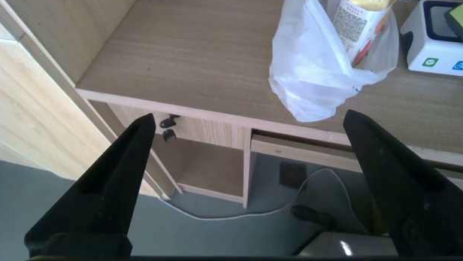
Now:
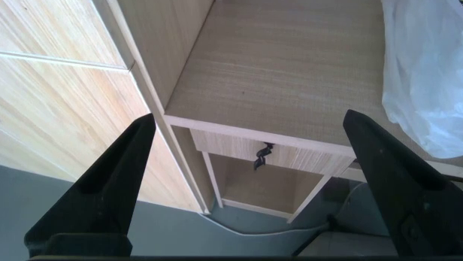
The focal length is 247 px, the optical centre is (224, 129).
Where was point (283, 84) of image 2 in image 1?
[187, 61]
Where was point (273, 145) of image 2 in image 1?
[177, 117]
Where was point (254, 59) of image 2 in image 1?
[166, 40]
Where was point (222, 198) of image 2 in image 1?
[177, 182]
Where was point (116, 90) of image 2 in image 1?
[19, 62]
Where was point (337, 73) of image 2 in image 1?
[238, 51]
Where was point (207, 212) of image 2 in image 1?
[166, 197]
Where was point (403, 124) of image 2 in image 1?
[280, 93]
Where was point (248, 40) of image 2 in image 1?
[166, 24]
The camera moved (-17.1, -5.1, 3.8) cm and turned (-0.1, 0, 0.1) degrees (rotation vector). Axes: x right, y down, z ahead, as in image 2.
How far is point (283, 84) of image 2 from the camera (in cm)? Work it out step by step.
Match in image 1: (187, 61)
Lens distortion: small
With the camera's turn undone = (187, 61) rotated by (0.1, 0, -0.1) degrees = (187, 61)
Shift in x = 187 − 283 = -96 px
Pixels from centre = 187 − 224 = -37 px
Depth = (focal length × move right − pixels from centre × move ahead) / shift = (247 × (-17.1) − (-37) × 3.8) / (-96) = (-4223.7 − (-140.6)) / (-96) = -4083.1 / (-96) = 42.5 cm
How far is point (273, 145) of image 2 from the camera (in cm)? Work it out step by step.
Match in image 1: (177, 117)
Lens distortion: small
With the camera's turn undone = (177, 117) rotated by (0.1, 0, -0.1) degrees = (177, 117)
Shift in x = 177 − 273 = -96 px
Pixels from centre = 177 − 224 = -47 px
Depth = (focal length × move right − pixels from centre × move ahead) / shift = (247 × (-17.1) − (-47) × 3.8) / (-96) = (-4223.7 − (-178.6)) / (-96) = -4045.1 / (-96) = 42.1 cm
